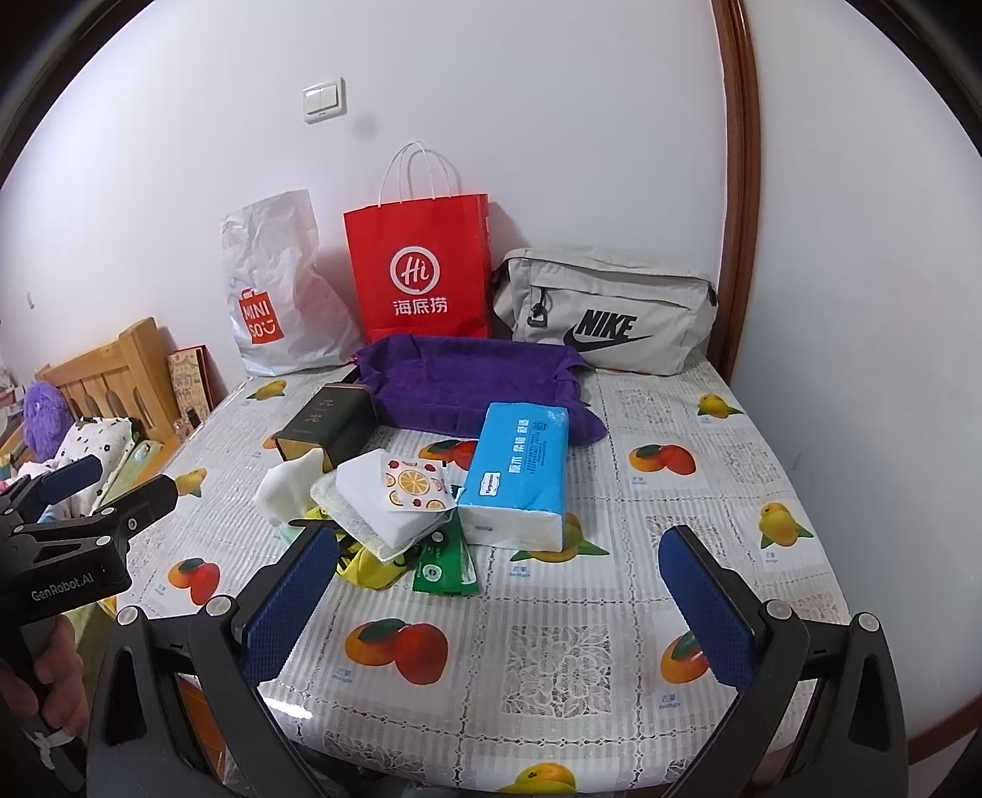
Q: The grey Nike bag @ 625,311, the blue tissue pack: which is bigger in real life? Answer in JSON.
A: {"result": "grey Nike bag"}
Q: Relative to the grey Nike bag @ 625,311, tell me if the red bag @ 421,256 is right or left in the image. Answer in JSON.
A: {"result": "left"}
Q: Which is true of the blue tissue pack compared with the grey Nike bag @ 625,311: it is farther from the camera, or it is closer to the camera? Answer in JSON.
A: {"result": "closer"}
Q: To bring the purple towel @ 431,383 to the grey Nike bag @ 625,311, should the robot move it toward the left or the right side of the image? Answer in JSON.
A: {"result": "right"}
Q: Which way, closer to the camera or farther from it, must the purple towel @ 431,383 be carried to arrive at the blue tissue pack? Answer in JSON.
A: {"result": "closer"}
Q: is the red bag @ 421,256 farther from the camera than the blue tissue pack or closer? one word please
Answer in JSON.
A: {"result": "farther"}
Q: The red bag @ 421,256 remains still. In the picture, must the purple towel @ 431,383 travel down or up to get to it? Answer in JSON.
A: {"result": "up"}
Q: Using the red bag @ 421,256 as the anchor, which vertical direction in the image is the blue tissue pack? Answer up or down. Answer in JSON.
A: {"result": "down"}
